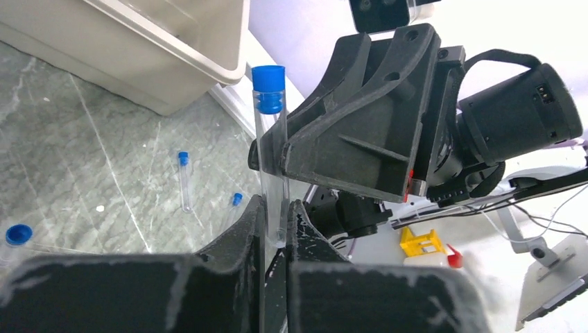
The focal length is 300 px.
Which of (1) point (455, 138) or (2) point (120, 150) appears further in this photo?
(2) point (120, 150)

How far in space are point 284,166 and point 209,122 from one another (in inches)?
15.48

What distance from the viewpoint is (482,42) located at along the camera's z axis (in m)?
0.570

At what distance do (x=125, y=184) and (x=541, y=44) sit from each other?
28.39 inches

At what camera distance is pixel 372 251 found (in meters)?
0.708

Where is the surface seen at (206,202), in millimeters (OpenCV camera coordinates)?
(-122, 49, 421)

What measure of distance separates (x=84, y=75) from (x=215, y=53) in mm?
158

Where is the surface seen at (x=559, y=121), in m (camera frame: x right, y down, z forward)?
(0.171, -0.030, 0.190)

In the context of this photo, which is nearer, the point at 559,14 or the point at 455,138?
the point at 455,138

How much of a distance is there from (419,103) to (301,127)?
0.069m

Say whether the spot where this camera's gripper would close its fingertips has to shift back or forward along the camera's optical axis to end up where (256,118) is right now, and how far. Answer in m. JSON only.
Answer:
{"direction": "back", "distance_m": 0.035}

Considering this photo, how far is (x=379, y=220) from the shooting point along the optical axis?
47.3 cm

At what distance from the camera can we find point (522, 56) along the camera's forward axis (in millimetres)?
200

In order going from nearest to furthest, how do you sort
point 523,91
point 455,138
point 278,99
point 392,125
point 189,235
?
point 278,99 < point 392,125 < point 523,91 < point 455,138 < point 189,235

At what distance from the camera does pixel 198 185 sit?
42.2 cm

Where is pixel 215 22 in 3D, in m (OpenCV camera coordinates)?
(-0.117, -0.220, 0.448)

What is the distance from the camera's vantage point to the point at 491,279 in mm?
762

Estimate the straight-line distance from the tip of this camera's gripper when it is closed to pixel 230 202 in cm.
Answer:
31.8

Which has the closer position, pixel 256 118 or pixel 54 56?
pixel 256 118

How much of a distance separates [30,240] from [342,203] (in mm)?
405

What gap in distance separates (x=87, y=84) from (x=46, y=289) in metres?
0.408

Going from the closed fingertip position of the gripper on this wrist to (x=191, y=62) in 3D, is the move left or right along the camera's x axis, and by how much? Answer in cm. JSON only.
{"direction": "left", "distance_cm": 9.7}

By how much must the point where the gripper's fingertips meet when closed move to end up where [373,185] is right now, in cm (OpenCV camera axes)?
(4.8, -0.8, 0.9)

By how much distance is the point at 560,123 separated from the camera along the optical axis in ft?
0.626

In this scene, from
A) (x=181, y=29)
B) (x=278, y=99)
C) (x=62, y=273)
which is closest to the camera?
(x=62, y=273)

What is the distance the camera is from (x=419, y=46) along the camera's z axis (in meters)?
0.158

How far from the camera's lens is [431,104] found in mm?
175
